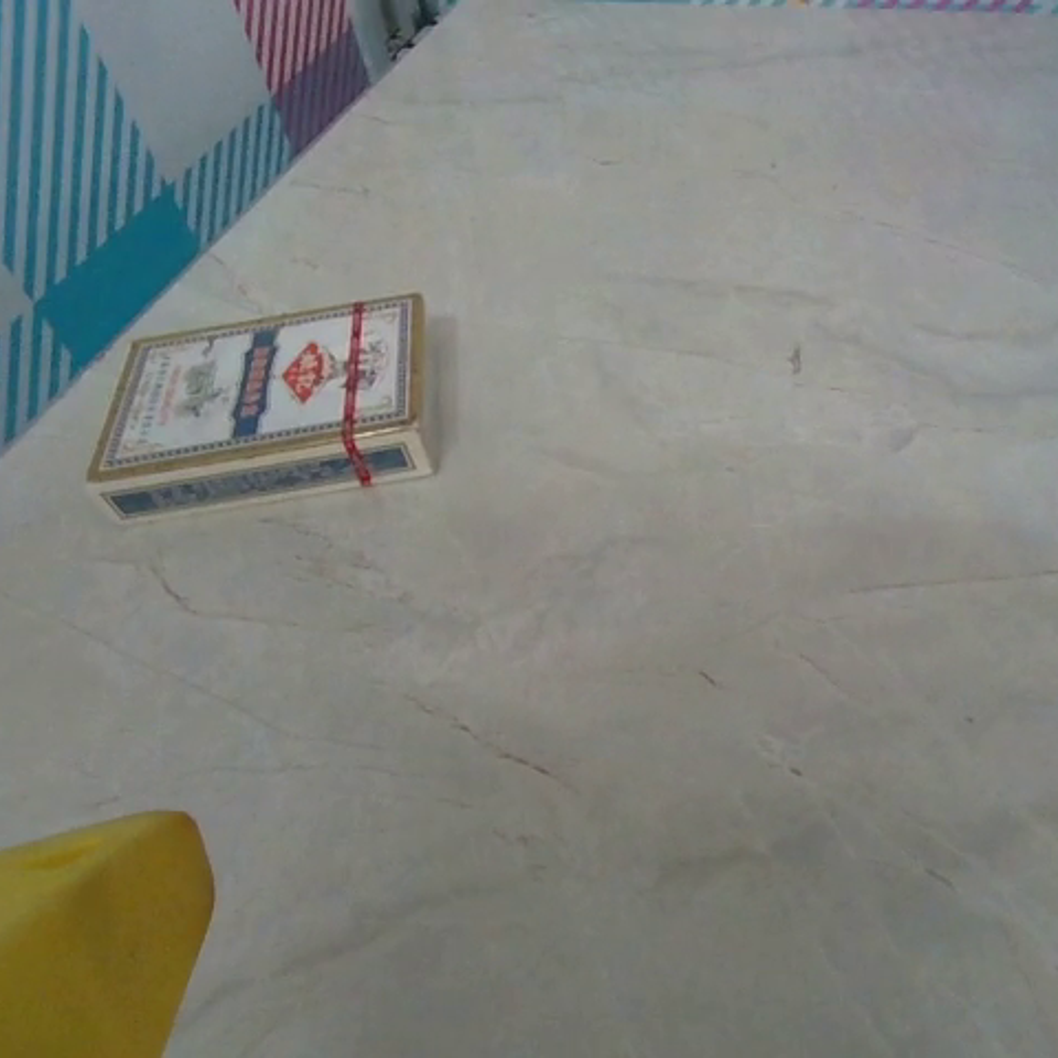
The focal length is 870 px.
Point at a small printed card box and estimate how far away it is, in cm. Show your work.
Position in the image: (305, 402)
Opposite edges: (101, 435), (426, 384)
Size in the image = sqrt((426 - 101)^2 + (435 - 384)^2) = 329 px
Physical size: about 8.9 cm
Distance = focal length * physical size / size in the image = 870 * 8.9 / 329 = 23.5 cm
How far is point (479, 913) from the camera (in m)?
0.16
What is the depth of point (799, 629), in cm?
19.7
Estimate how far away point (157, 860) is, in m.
0.08
